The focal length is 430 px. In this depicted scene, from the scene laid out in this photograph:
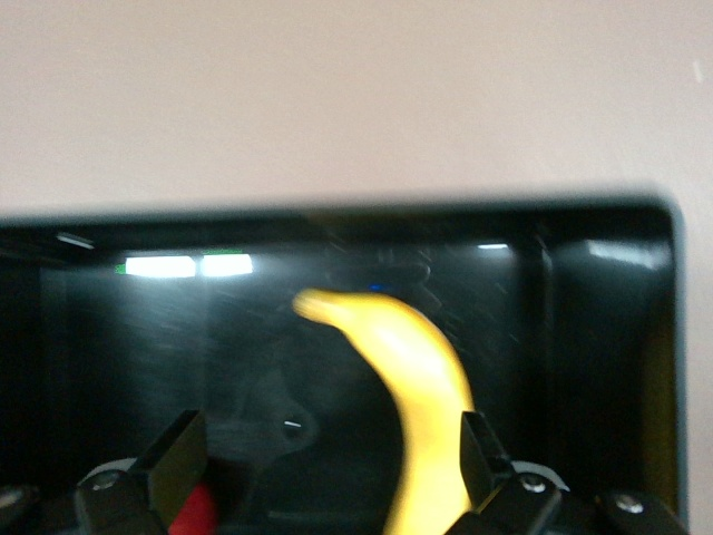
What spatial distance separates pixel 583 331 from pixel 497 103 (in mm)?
134

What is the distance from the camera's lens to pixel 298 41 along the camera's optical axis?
0.832 ft

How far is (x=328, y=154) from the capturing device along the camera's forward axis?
0.831 ft

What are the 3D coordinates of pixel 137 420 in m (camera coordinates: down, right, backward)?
(0.090, -0.134, -0.259)

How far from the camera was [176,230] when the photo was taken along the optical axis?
19.0cm

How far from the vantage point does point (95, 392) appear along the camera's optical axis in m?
0.26

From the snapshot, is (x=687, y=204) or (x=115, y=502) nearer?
(x=115, y=502)

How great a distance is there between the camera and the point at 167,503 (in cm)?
12.0

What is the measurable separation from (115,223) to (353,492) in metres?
0.19

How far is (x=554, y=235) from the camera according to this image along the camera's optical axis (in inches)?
8.85

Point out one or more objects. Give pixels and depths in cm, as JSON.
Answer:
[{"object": "banana", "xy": [418, 390], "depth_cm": 21.9}, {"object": "apple", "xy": [194, 516], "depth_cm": 22.4}]

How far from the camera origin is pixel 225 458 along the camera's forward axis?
0.26 metres

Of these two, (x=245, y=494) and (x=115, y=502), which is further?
(x=245, y=494)

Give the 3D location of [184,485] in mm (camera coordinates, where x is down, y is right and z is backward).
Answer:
(66, -54, -132)

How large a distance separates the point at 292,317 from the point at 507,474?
160 mm

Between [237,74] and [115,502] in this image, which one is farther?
[237,74]

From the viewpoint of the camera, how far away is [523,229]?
0.687ft

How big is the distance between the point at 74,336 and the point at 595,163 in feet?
1.06
